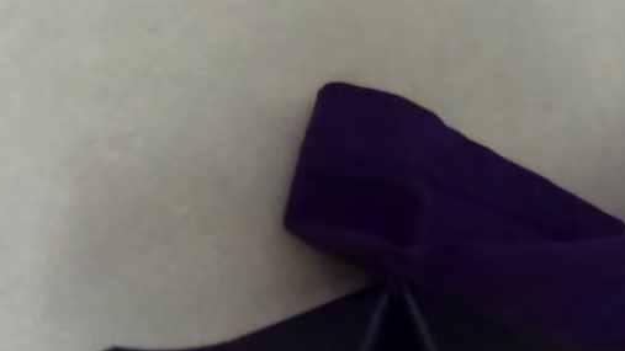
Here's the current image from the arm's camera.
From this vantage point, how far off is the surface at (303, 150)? 0.130 m
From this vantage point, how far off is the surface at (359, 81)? 0.139 m
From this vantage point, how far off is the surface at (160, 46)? 0.122 m
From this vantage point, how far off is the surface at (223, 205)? 0.121 m
